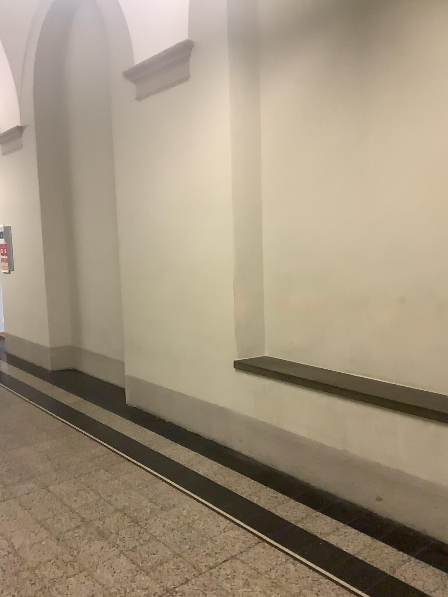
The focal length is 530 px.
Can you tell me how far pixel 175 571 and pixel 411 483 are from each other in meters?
1.31

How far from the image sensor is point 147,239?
4684 mm

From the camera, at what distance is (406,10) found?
290cm

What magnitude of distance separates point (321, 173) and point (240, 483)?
2.08 meters

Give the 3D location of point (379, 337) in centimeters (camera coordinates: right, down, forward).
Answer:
(95, 24, 327)

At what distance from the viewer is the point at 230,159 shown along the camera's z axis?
374cm

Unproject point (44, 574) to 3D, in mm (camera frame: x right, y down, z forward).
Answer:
(-855, 1312, 2559)

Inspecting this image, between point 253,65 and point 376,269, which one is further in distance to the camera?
point 253,65

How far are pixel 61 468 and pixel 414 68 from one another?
3371 millimetres

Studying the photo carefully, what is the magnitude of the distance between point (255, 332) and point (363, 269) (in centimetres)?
108

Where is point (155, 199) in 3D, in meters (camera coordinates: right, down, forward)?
(-0.59, -0.85, 4.54)

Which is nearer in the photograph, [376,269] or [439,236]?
[439,236]

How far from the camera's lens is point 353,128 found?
324 centimetres

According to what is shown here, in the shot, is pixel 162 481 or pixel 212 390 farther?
pixel 212 390

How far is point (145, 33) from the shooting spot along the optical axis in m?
4.37

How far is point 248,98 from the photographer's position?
375 cm

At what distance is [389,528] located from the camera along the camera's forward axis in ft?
9.48

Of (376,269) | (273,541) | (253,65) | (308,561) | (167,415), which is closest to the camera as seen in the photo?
(308,561)

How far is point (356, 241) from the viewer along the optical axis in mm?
3316

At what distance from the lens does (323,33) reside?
10.9ft

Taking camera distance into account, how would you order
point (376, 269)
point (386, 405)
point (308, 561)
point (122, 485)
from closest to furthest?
point (308, 561) < point (386, 405) < point (376, 269) < point (122, 485)

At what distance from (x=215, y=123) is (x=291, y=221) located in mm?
922

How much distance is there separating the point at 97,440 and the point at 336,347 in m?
2.04
